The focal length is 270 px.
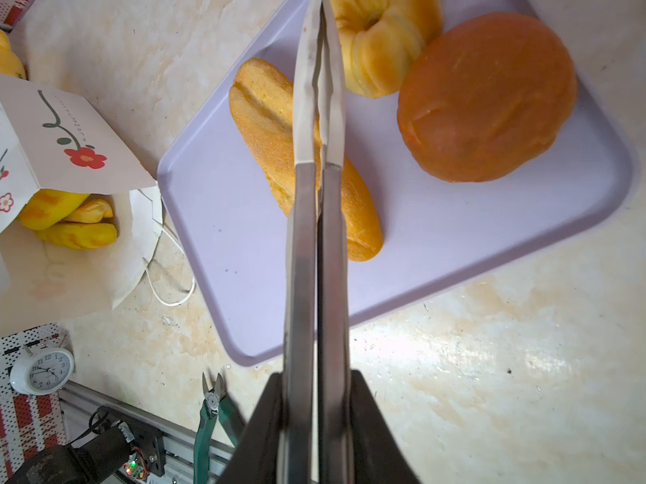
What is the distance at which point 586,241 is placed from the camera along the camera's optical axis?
0.180 metres

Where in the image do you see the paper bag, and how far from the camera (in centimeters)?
(57,138), 30.4 centimeters

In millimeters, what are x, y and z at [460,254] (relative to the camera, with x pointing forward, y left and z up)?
(211, -104, -9)

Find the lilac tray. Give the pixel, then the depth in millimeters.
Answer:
[464, 259], 210 millimeters

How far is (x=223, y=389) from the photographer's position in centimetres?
34.4

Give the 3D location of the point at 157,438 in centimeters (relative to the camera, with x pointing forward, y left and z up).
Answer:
(42.5, 26.5, -29.3)

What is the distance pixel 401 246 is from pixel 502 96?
4.55 inches

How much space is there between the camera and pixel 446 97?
0.524 ft

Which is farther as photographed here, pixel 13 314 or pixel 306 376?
pixel 13 314

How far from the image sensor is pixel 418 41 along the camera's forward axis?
6.99 inches

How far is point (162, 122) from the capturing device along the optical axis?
0.348m

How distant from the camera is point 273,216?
0.283 m

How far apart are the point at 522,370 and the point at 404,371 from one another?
0.278 feet

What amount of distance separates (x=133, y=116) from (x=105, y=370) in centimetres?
43.9

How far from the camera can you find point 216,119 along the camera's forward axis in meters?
0.302

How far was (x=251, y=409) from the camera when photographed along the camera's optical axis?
1.098 ft

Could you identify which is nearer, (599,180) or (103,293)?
(599,180)

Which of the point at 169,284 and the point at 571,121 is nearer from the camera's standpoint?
the point at 571,121

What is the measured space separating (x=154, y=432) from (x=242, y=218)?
38.0 centimetres
